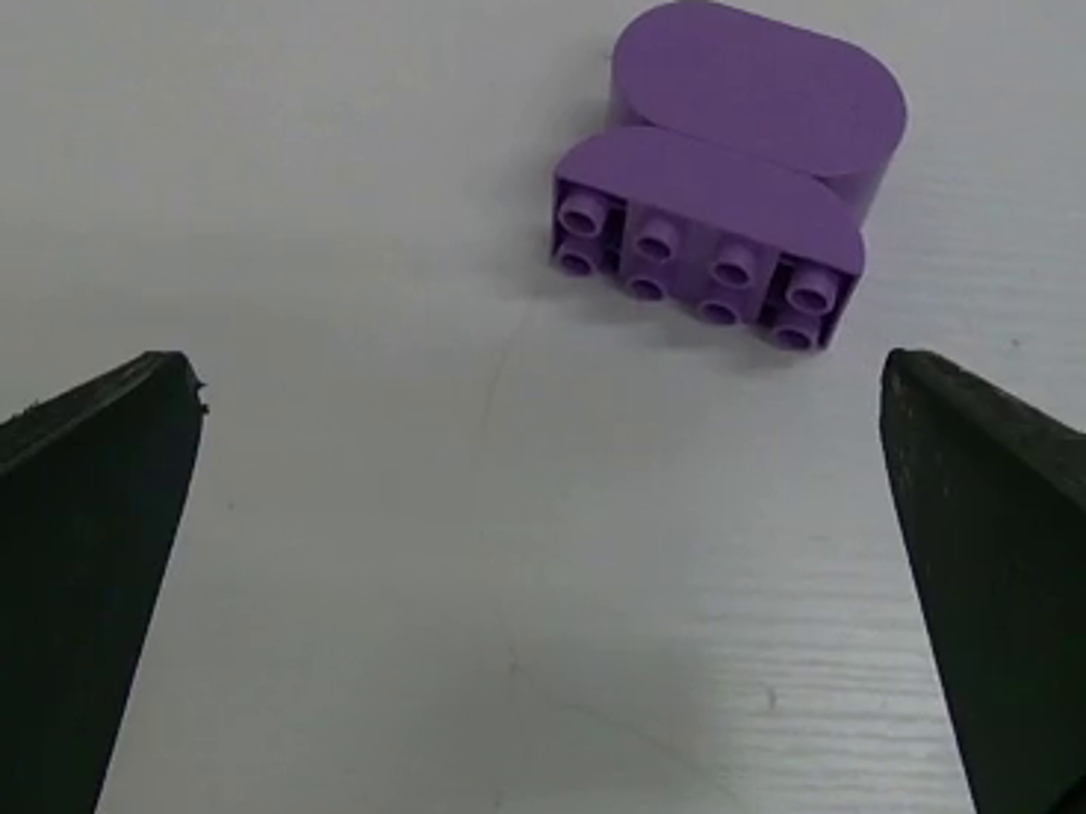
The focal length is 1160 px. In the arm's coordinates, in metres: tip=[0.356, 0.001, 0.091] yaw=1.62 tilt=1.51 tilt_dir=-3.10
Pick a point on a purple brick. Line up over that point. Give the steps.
Purple brick: pixel (700, 225)
Going straight down, the gripper lands at: (533, 585)
Offset right in the picture ≈ 0.032 m
Offset up in the picture ≈ 0.061 m
Picture right, in the arm's axes = (cos(yaw), sin(yaw)) = (cos(1.62), sin(1.62)) = (-0.049, 0.999)
Picture up, in the arm's axes = (-sin(yaw), cos(yaw)) = (-0.999, -0.049)
Move = offset right · picture right + offset up · picture up = 0.032 · (-0.049, 0.999) + 0.061 · (-0.999, -0.049) = (-0.063, 0.029) m
Goal = tip + move = (0.356, 0.001) + (-0.063, 0.029) = (0.293, 0.030) m
Distance to move = √((-0.063)² + 0.029²) = 0.069 m
Lined up before moving (within 0.02 m)? 0.069 ≥ 0.02, so no
